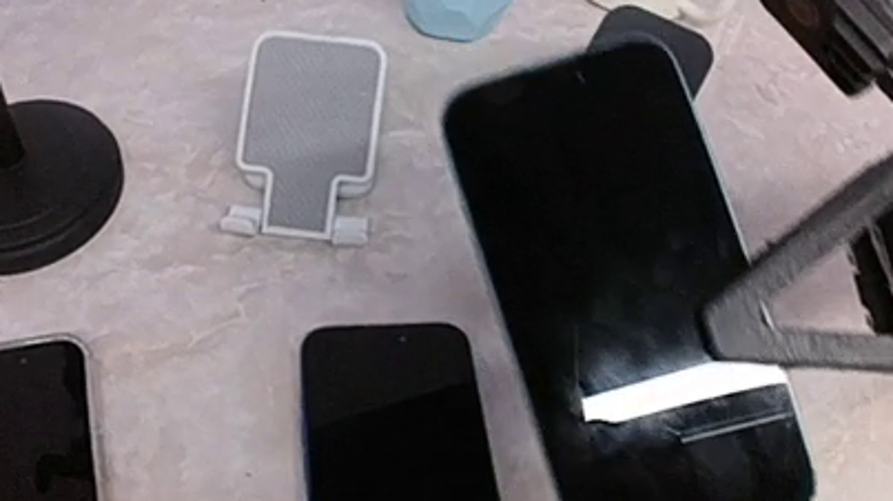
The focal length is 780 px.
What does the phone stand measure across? Roughly 66 millimetres.
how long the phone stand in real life 96 millimetres end to end.
